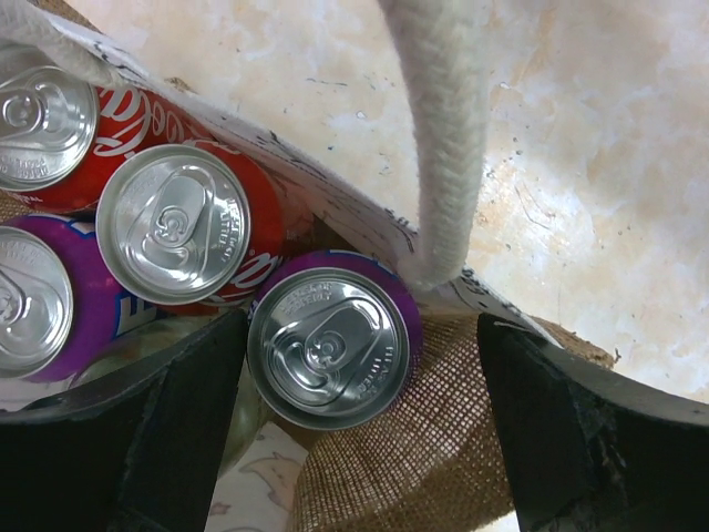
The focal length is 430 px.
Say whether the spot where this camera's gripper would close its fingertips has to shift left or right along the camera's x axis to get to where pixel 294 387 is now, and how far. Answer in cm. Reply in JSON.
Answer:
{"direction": "left", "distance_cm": 2.1}

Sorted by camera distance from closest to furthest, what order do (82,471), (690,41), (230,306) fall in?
1. (82,471)
2. (230,306)
3. (690,41)

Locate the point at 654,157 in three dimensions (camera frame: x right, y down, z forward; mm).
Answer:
(168, -62, 244)

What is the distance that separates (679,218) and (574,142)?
7.4 centimetres

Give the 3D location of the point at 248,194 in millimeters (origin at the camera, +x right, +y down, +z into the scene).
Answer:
(-37, -24, 145)

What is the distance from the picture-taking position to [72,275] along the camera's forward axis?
0.15 m

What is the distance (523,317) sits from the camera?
0.12 meters

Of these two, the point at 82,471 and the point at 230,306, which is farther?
the point at 230,306

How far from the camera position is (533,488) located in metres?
0.10

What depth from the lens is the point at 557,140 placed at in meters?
0.25

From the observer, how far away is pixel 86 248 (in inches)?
6.01

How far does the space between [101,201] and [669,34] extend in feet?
0.98

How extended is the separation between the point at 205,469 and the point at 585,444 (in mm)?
90

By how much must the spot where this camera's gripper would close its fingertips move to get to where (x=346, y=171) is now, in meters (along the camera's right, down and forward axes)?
(-0.009, -0.075, 0.106)

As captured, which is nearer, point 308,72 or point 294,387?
point 294,387

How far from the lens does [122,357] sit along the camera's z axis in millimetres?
146

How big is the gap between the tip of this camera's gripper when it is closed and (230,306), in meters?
0.05

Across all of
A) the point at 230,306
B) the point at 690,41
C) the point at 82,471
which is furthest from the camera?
the point at 690,41

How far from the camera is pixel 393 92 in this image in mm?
252

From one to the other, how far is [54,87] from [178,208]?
6.0cm

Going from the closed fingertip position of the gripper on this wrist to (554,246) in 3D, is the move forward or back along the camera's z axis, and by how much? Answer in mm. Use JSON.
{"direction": "forward", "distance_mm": 100}

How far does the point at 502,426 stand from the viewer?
0.12m

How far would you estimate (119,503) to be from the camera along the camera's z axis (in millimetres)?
73

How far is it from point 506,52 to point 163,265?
220 mm

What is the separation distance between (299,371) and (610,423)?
88 mm

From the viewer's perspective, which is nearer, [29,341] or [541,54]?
[29,341]

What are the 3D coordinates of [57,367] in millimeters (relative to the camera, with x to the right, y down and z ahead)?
(-107, 35, 151)
